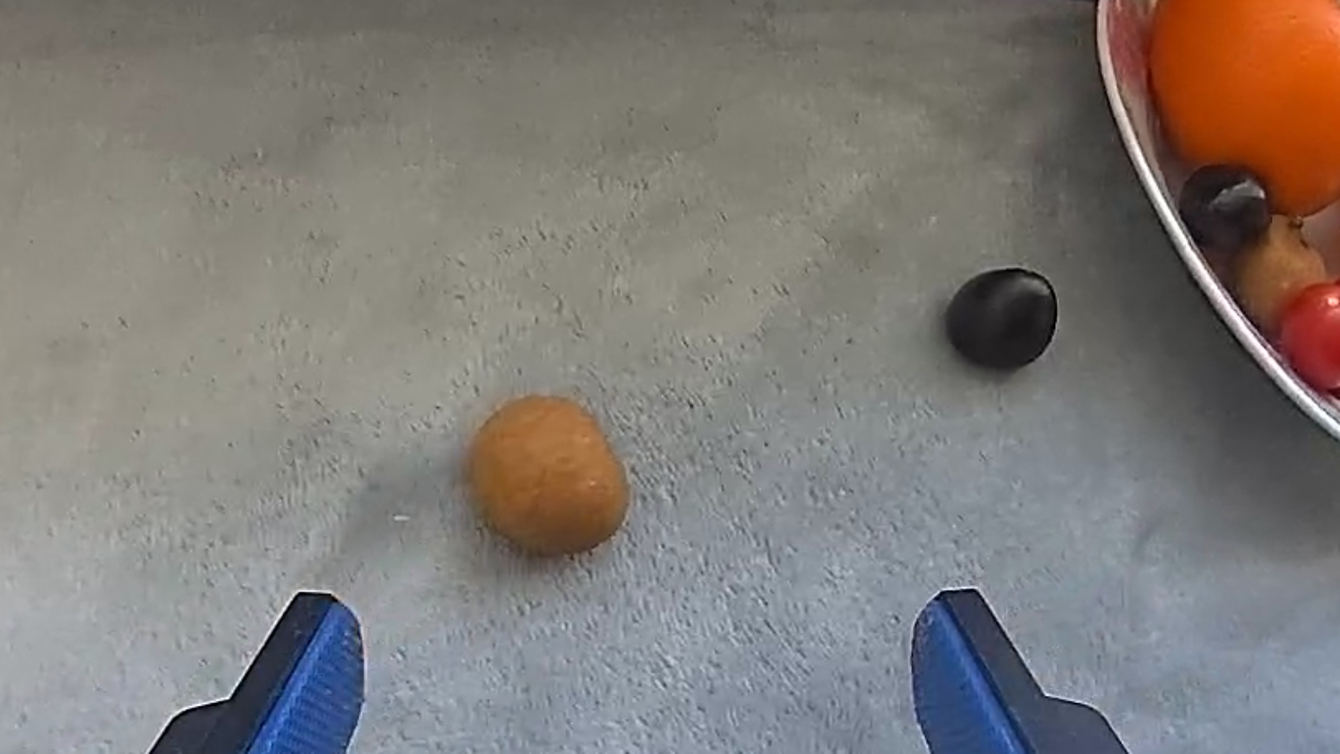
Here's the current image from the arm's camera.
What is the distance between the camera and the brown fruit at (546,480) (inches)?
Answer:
6.4
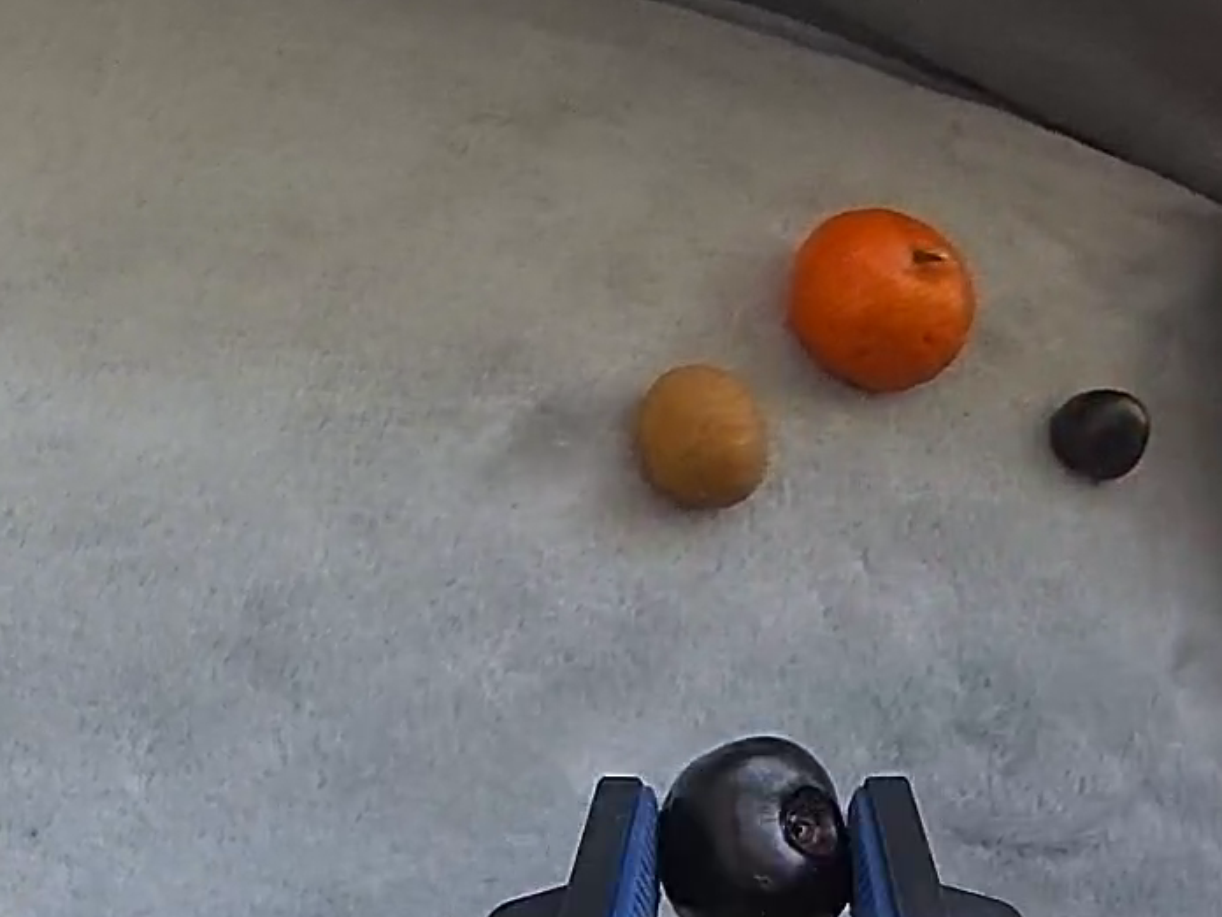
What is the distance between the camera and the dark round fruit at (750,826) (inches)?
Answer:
4.5
